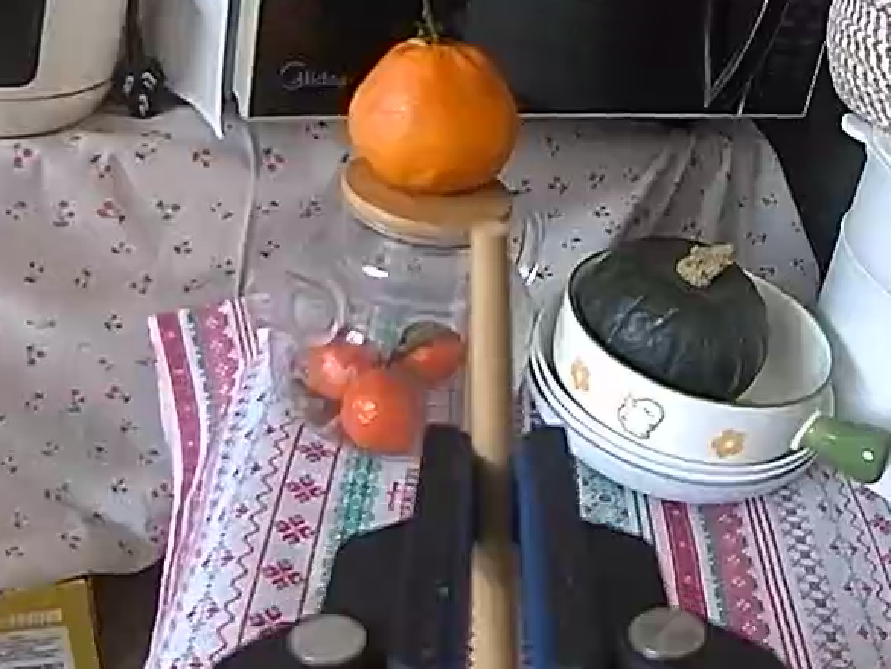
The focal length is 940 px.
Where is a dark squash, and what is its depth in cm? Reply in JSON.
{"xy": [672, 310], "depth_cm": 44.4}
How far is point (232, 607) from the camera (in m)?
0.345
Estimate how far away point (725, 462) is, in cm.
43.3
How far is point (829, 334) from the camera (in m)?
0.518
